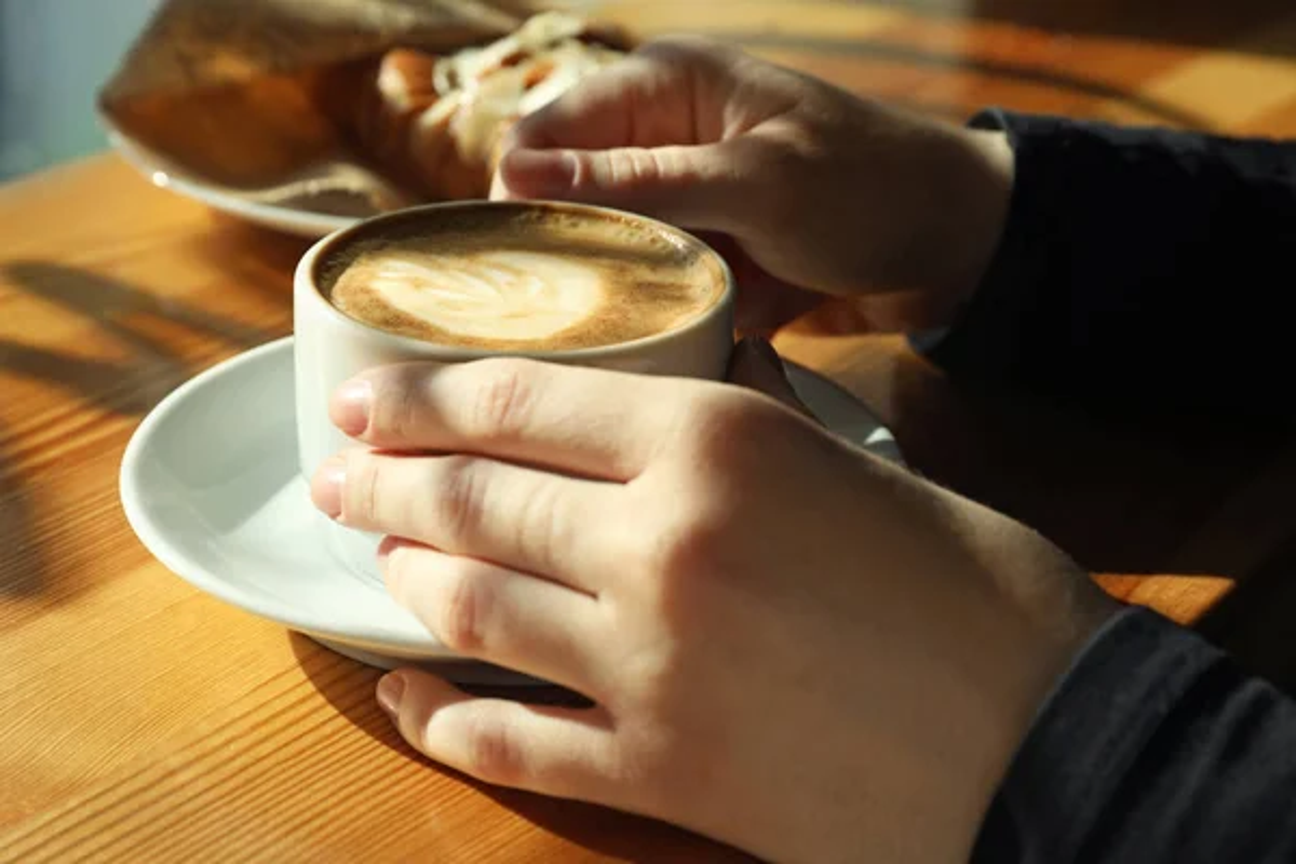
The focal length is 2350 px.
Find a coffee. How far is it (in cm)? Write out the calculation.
Location: (523, 279)
Edge pixels: (320, 275), (722, 279)
Size in pixels = sqrt((722 - 320)^2 + (279 - 275)^2) = 402 px
True size ≈ 8.3 cm
Depth = focal length * true size / size in pixels = 2350 * 8.3 / 402 = 48.5 cm
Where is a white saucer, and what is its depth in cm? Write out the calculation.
Location: (271, 519)
Edge pixels: (128, 513), (893, 454)
Size in pixels = sqrt((893 - 128)^2 + (513 - 454)^2) = 767 px
True size ≈ 15.5 cm
Depth = focal length * true size / size in pixels = 2350 * 15.5 / 767 = 47.5 cm
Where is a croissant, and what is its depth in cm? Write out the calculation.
Location: (471, 100)
Edge pixels: (368, 156), (614, 31)
Size in pixels = sqrt((614 - 368)^2 + (156 - 31)^2) = 276 px
True size ≈ 8.2 cm
Depth = focal length * true size / size in pixels = 2350 * 8.2 / 276 = 69.8 cm
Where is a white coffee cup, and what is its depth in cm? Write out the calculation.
Location: (372, 348)
Edge pixels: (299, 379), (731, 301)
Size in pixels = sqrt((731 - 299)^2 + (379 - 301)^2) = 439 px
True size ≈ 8.4 cm
Depth = focal length * true size / size in pixels = 2350 * 8.4 / 439 = 45.0 cm
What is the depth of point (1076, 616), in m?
0.41
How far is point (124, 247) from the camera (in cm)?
64.0
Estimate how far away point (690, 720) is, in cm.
40.2
